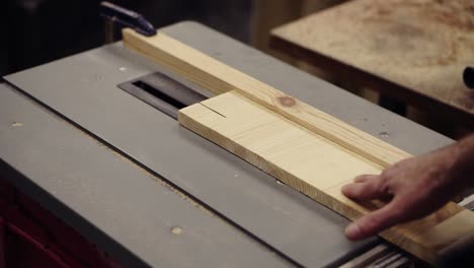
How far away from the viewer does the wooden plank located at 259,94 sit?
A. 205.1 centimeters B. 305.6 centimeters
A
